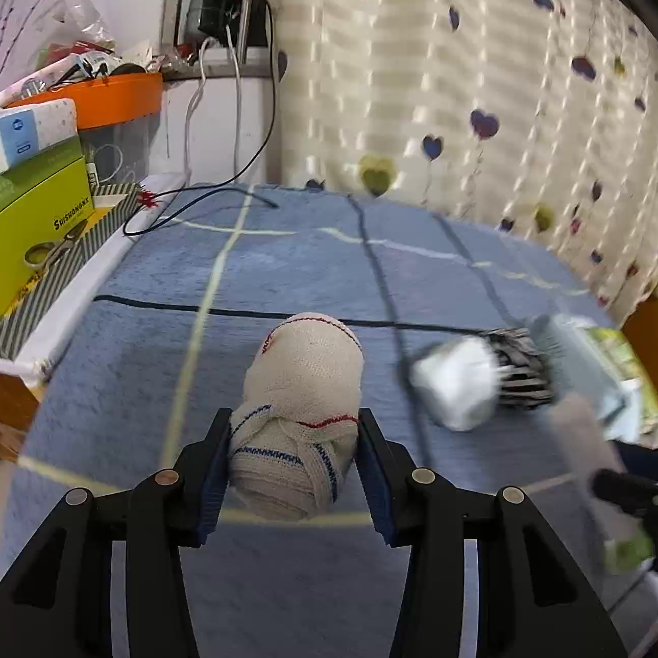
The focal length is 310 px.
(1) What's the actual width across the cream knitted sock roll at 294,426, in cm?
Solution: 4.1 centimeters
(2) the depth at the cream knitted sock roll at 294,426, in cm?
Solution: 9.3 centimeters
